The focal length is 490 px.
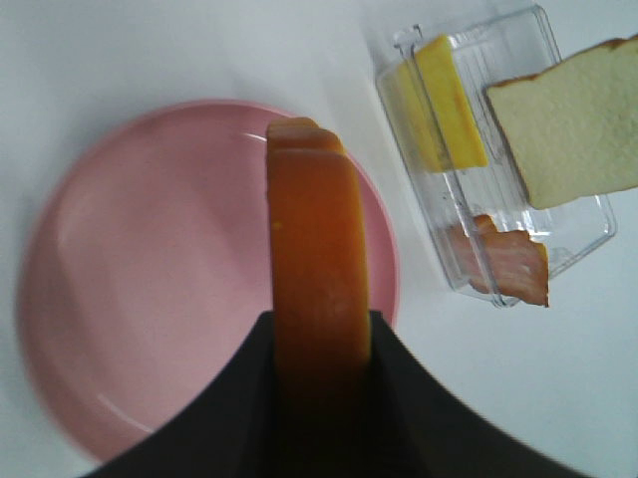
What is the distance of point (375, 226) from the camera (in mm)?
314

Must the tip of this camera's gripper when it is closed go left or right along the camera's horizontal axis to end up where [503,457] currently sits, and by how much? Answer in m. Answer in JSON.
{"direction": "right", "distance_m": 0.024}

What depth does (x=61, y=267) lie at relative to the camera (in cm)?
24.7

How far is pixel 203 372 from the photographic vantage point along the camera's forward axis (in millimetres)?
279

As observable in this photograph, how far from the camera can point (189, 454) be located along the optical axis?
64mm

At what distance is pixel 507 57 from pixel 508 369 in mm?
256

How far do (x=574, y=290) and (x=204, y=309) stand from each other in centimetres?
32.9

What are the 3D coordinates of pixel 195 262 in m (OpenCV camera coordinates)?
(-0.070, 0.026, 0.283)

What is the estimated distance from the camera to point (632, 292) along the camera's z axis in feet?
1.55

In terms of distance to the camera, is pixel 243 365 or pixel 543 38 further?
pixel 543 38

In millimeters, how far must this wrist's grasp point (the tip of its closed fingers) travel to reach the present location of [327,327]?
35

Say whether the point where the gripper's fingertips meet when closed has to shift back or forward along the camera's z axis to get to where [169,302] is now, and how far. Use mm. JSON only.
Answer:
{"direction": "forward", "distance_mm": 154}

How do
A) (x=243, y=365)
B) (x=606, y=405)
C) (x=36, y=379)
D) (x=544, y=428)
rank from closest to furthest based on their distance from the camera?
(x=243, y=365) → (x=36, y=379) → (x=544, y=428) → (x=606, y=405)

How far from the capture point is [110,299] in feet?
0.85

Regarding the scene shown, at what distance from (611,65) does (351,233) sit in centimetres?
31.4

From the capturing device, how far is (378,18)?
1.188ft

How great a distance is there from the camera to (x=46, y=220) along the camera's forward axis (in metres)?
0.24

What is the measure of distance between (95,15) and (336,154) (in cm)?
23.8

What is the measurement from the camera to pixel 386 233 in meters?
0.31

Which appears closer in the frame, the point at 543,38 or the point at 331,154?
the point at 331,154

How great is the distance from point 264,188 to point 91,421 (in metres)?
0.15

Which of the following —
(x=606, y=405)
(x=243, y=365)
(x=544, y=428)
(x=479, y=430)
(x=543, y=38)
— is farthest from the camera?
(x=606, y=405)

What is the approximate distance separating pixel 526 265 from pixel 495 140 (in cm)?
14.8

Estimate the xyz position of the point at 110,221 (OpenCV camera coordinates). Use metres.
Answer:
(-0.110, 0.002, 0.263)

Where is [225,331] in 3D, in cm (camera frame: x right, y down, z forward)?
(-5.3, 6.7, 28.7)

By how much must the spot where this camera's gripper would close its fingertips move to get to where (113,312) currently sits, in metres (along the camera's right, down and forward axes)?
(-0.107, 0.018, 0.140)

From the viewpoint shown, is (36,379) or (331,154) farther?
(36,379)
